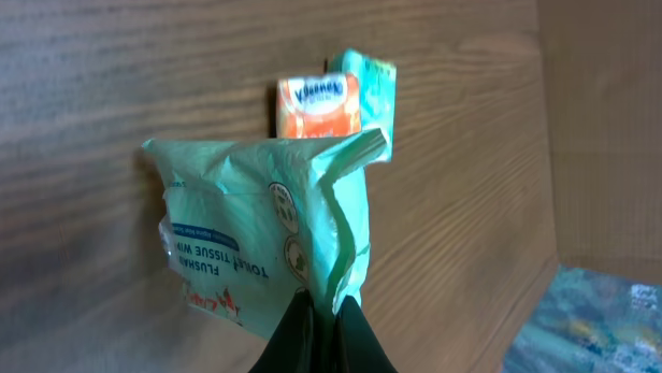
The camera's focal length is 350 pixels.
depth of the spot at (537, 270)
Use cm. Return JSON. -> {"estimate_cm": 58.3}
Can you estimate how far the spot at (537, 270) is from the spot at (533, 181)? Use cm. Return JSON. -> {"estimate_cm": 15.2}
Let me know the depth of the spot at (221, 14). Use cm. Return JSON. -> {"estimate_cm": 20.8}
